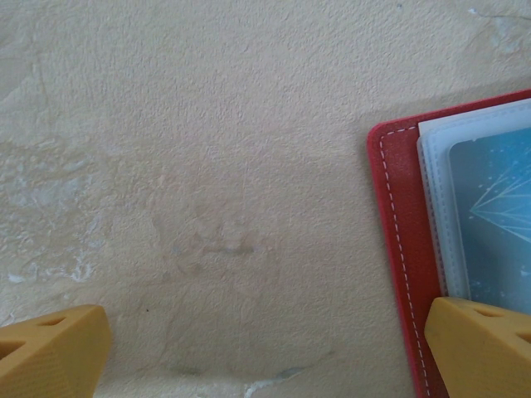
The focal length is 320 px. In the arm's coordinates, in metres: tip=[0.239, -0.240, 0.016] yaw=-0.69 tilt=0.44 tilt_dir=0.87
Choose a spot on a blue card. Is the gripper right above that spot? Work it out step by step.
Blue card: at (491, 166)
Going straight down, the gripper lands at: (264, 310)
Error right in the picture ≈ 0.059 m
Error up in the picture ≈ 0.042 m
Picture right, in the arm's axes = (cos(yaw), sin(yaw)) = (cos(-0.69), sin(-0.69)) = (0.771, -0.637)
Picture up, in the arm's axes = (-sin(yaw), cos(yaw)) = (0.637, 0.771)
Move = error right × picture right + error up × picture up = 0.059 × (0.771, -0.637) + 0.042 × (0.637, 0.771) = (0.072, -0.005) m
Goal = tip + move = (0.239, -0.240) + (0.072, -0.005) = (0.311, -0.245) m
Distance to move = √(0.072² + (-0.005)²) = 0.072 m
Lined up (within 0.02 m)? 0.072 ≥ 0.02, so no
